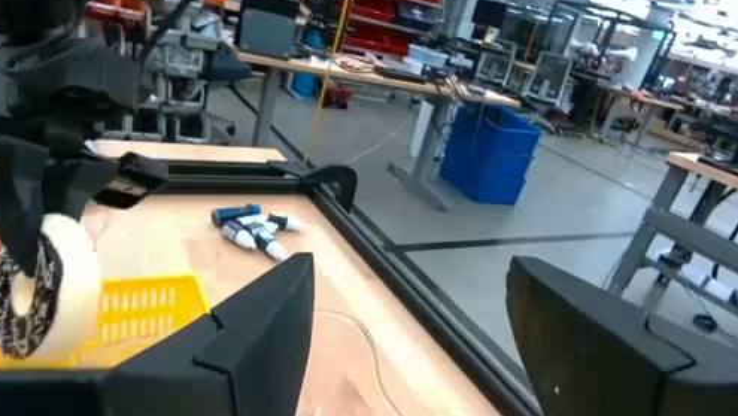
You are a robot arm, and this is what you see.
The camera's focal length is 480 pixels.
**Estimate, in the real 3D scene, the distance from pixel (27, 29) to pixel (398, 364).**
That's roughly 0.388 m.

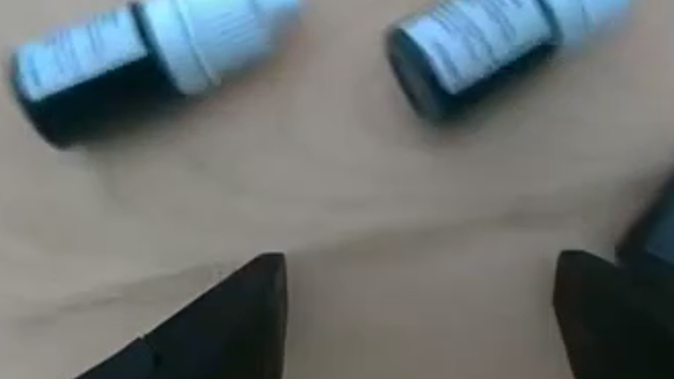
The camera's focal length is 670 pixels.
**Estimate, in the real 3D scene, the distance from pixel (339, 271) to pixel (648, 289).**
That's roughly 0.051 m.

